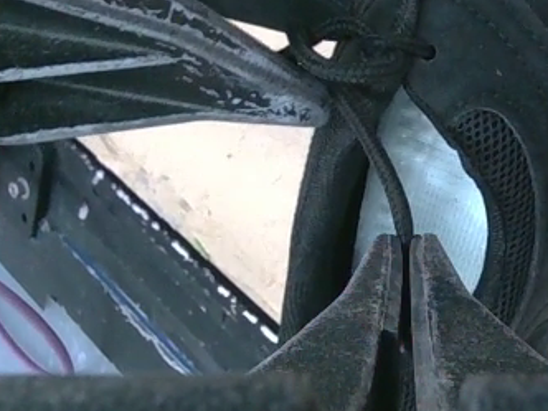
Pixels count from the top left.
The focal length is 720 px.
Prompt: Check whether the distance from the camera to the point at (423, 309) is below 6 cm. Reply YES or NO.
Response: NO

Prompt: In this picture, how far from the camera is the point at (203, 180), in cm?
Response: 37.4 cm

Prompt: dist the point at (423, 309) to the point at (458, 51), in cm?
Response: 6.9 cm

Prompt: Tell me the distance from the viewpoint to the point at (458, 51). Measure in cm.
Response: 14.6 cm

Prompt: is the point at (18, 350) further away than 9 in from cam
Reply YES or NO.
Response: YES

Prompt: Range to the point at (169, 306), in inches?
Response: 16.4 in

